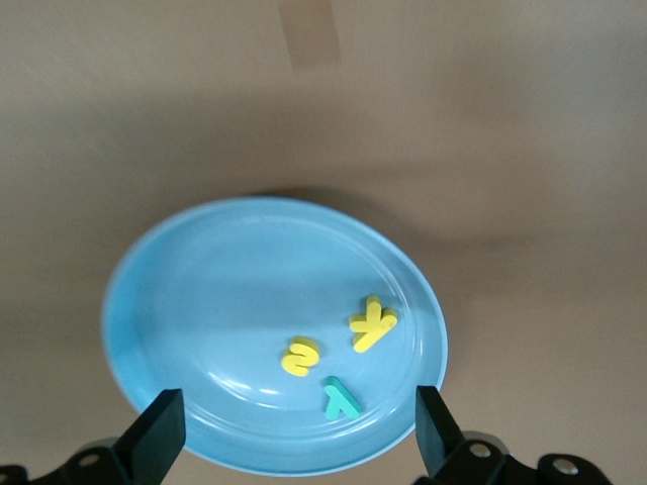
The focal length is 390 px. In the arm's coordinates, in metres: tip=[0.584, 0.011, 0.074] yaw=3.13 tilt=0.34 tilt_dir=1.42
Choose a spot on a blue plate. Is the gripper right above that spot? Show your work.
Blue plate: at (209, 297)
Going straight down, the gripper lands at: (314, 300)
Offset right in the image ≈ -0.063 m
Offset up in the image ≈ 0.002 m
Image right, in the arm's axes = (cos(yaw), sin(yaw)) = (cos(3.13), sin(3.13)) = (-1.000, 0.012)
Image up, in the arm's axes = (-sin(yaw), cos(yaw)) = (-0.012, -1.000)
Move = offset right * image right + offset up * image up = -0.063 * (-1.000, 0.012) + 0.002 * (-0.012, -1.000) = (0.063, -0.003) m
Target = tip + move = (0.584, 0.011) + (0.063, -0.003) = (0.647, 0.008) m
Length of the move = sqrt(0.063^2 + (-0.003)^2) = 0.063 m
Lined up (within 0.02 m)? 0.063 >= 0.02, so no
